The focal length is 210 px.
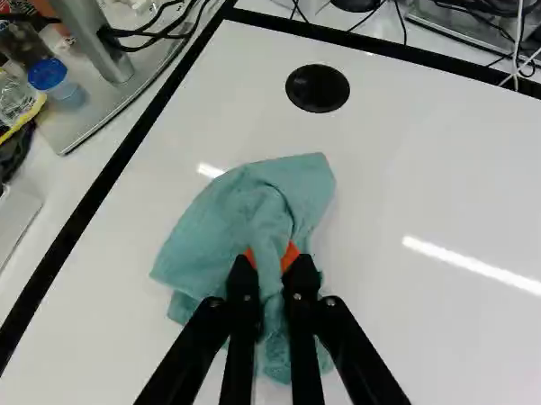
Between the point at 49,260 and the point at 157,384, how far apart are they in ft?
1.01

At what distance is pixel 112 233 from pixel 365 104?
34.8 centimetres

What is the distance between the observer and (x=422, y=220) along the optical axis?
0.770 feet

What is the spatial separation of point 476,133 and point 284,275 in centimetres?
32.6

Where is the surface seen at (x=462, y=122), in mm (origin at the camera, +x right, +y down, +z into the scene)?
(253, -105, 284)

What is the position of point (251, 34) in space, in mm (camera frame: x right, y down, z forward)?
(-31, -265, 350)

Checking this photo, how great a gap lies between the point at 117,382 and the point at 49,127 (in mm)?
393

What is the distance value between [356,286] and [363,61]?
32.0 centimetres

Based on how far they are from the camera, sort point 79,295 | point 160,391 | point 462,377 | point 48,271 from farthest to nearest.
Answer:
point 48,271 > point 79,295 > point 462,377 > point 160,391

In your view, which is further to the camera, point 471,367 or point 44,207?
point 44,207

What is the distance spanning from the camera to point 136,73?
0.38 m

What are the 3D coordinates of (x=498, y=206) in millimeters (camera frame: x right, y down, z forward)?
(260, 5, 239)

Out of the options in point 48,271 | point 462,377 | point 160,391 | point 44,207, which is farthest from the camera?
point 44,207

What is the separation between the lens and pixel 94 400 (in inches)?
6.83

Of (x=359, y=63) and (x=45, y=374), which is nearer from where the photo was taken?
(x=45, y=374)

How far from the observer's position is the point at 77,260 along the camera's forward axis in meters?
0.22

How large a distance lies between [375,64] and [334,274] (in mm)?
311

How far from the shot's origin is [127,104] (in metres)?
0.36

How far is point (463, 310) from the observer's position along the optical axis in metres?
0.20

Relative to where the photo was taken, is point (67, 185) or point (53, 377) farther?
point (67, 185)

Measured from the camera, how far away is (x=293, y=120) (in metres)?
0.29

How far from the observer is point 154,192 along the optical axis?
0.820ft

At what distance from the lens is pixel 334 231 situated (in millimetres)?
231
